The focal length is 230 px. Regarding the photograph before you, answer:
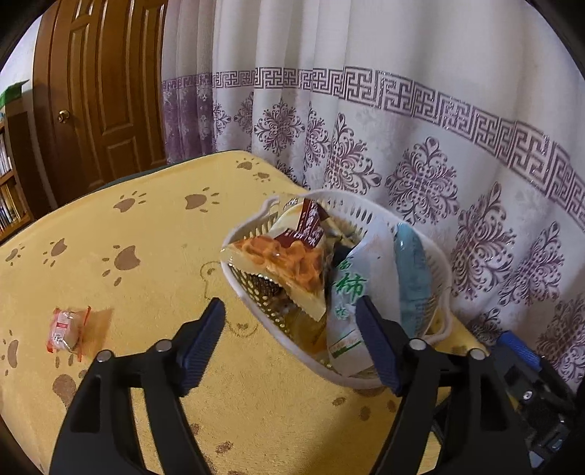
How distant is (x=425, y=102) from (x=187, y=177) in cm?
40.9

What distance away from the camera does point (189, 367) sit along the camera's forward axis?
0.065 m

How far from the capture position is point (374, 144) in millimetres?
253

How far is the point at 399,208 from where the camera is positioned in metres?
0.333

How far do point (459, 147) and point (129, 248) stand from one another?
458mm

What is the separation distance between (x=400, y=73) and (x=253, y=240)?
249mm

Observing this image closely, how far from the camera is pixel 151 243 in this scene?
0.821 ft

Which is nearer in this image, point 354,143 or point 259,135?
point 354,143

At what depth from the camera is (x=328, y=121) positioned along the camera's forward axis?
13.91 inches

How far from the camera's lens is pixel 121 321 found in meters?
0.169

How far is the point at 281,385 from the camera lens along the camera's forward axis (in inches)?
6.04

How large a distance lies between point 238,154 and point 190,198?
0.594 feet

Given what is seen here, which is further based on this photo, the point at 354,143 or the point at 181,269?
the point at 354,143

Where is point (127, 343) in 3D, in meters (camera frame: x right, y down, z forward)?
(-0.153, 0.096, 0.154)

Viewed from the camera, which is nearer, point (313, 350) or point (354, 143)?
point (313, 350)

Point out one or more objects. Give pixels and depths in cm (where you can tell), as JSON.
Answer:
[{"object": "small orange-wrapped snack", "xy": [68, 331]}, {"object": "brown door", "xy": [102, 91]}, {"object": "white perforated basket", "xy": [328, 194], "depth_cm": 23.5}, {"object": "purple-patterned curtain", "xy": [439, 146], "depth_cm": 24.6}, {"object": "yellow paw-print cloth", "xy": [146, 227], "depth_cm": 27.1}]

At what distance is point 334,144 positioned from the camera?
298 mm

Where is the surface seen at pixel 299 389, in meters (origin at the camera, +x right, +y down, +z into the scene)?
(0.007, 0.119, 0.152)
